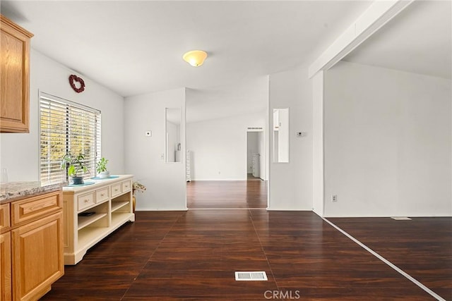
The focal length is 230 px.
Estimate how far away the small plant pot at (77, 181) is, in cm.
270.9
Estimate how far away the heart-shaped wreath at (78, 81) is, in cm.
316.8
